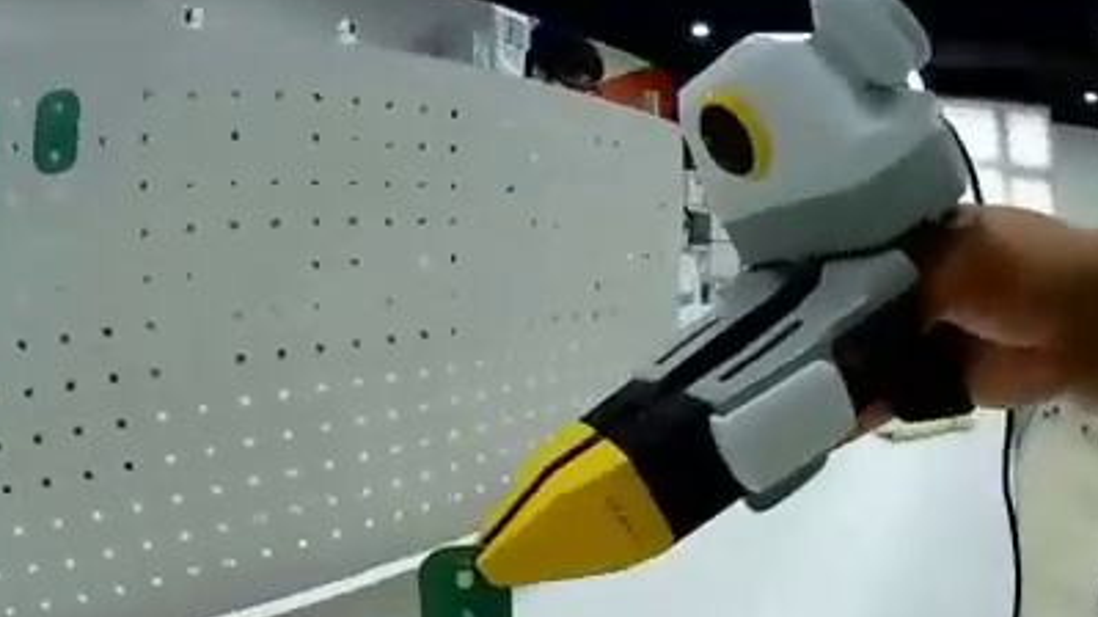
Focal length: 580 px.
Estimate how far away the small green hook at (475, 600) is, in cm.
14.7
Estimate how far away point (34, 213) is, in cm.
23.2
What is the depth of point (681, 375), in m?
0.158
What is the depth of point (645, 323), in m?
0.551
